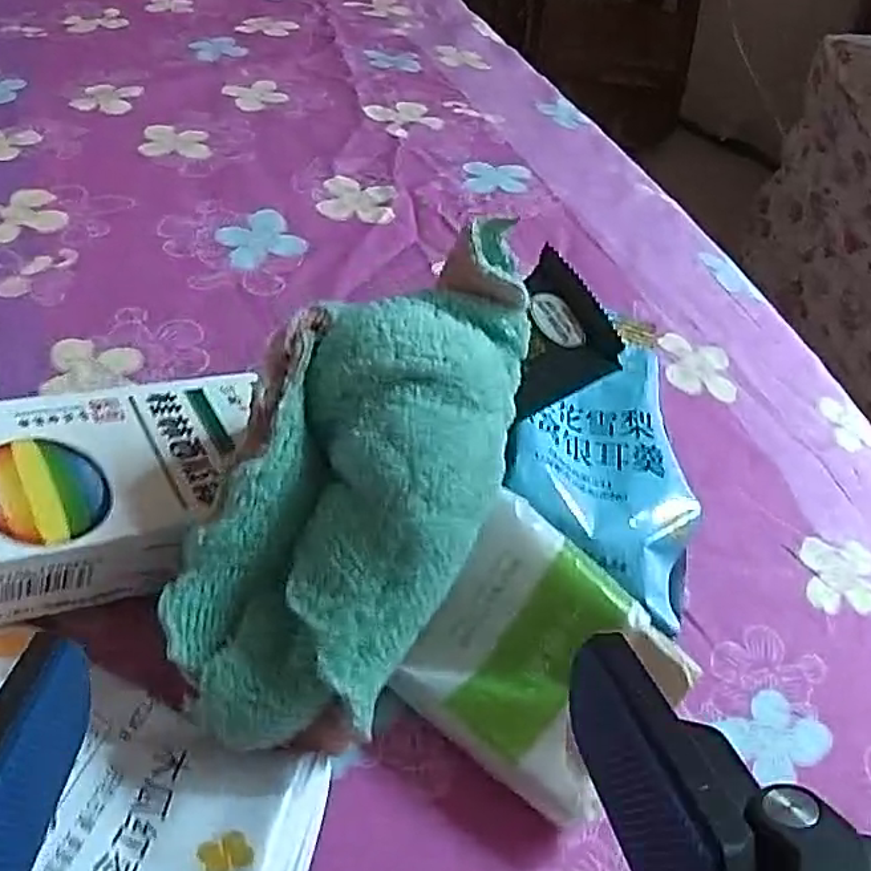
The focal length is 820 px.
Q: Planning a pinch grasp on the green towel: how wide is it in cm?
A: roughly 5.4 cm
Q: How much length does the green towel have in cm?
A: roughly 13.1 cm
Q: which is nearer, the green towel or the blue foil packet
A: the green towel
